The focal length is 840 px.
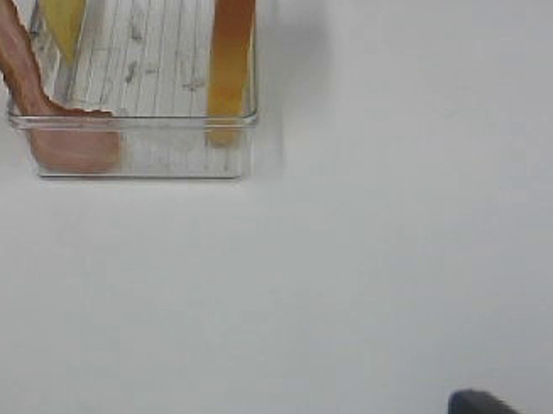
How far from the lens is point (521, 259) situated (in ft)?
1.448

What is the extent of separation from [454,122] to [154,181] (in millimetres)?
179

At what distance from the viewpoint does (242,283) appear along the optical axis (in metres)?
0.423

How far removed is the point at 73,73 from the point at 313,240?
19.4cm

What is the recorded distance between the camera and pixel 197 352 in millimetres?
394

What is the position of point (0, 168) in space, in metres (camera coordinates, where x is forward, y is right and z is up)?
(0.467, -0.155, 0.022)

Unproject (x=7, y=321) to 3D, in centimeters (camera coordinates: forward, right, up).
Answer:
(39.9, -13.0, -5.6)

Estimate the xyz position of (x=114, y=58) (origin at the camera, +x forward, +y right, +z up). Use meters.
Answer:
(0.534, -0.103, 0.094)

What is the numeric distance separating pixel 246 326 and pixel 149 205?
0.094 meters

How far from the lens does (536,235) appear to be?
17.83 inches

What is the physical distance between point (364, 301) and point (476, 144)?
13.2 centimetres

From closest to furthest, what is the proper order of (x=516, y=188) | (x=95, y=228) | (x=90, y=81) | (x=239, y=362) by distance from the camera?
1. (x=239, y=362)
2. (x=95, y=228)
3. (x=516, y=188)
4. (x=90, y=81)

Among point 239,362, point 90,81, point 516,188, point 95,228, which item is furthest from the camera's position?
point 90,81

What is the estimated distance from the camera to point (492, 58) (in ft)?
1.798

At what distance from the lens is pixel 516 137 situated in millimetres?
501

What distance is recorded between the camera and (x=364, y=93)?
1.710ft

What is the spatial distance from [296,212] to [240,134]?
5.1 cm

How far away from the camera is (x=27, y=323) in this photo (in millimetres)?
399

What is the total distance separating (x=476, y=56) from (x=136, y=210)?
0.241m

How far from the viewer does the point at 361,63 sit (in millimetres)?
540

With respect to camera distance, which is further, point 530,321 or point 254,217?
point 254,217

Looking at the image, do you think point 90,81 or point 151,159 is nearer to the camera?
point 151,159

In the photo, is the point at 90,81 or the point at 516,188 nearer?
the point at 516,188
